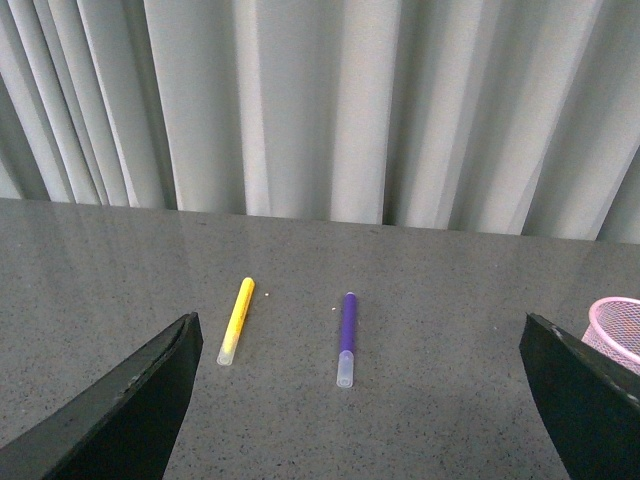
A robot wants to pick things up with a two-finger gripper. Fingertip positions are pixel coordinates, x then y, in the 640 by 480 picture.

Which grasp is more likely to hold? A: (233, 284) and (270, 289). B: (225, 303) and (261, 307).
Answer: B

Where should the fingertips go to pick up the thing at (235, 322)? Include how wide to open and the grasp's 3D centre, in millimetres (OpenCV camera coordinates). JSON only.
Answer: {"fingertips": [[225, 314], [254, 316]], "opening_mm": 34, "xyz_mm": [-93, 81, 465]}

